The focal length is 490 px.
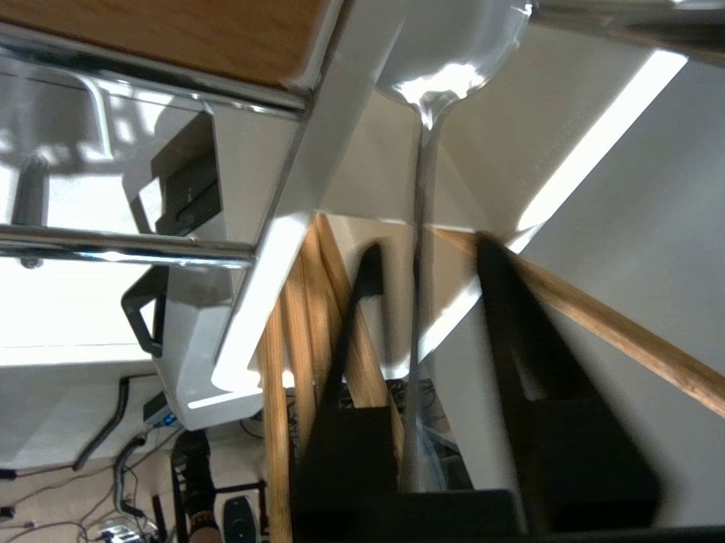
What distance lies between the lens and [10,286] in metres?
0.85

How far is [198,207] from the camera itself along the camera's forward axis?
1.874ft

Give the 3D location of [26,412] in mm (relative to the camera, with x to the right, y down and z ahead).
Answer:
(-747, 316, 1110)

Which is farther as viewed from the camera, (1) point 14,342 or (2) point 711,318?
(1) point 14,342

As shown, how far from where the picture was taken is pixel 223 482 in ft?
4.90

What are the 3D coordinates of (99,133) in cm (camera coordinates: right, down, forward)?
(-36.6, -19.2, 69.8)

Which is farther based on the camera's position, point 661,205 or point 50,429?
point 50,429

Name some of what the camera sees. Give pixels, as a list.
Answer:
- spoon (421,219)
- utensil cup (335,150)
- chopsticks (590,323)

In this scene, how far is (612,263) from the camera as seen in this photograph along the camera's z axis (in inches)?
20.89

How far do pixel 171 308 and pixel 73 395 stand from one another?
2.137 feet

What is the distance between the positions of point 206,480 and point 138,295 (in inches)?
38.04

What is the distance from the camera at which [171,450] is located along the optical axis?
142.5 cm

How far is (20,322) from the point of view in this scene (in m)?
0.91

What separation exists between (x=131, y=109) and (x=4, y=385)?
706mm

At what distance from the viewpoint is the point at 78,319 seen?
94.5cm

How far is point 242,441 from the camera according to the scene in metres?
1.47

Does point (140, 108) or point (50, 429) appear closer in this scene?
point (140, 108)

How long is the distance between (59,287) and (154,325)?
1.030 feet
